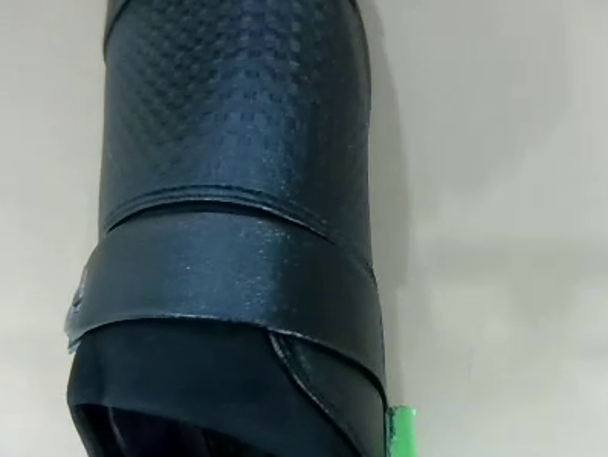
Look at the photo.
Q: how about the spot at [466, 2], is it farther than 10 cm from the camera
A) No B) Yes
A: B) Yes
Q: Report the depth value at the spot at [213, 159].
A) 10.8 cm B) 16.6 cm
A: A) 10.8 cm
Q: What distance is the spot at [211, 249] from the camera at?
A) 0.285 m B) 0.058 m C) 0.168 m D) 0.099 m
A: D) 0.099 m
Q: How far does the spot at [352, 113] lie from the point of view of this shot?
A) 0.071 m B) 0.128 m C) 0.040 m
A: B) 0.128 m
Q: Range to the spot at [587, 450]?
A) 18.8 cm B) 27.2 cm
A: A) 18.8 cm
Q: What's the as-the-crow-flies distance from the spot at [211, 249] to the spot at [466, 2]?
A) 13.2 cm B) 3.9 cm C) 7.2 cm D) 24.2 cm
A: A) 13.2 cm
